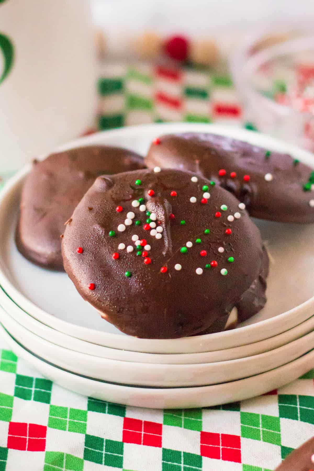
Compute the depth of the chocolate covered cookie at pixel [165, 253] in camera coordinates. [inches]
Approximately 8.8 inches.
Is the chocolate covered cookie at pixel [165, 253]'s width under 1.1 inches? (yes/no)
no
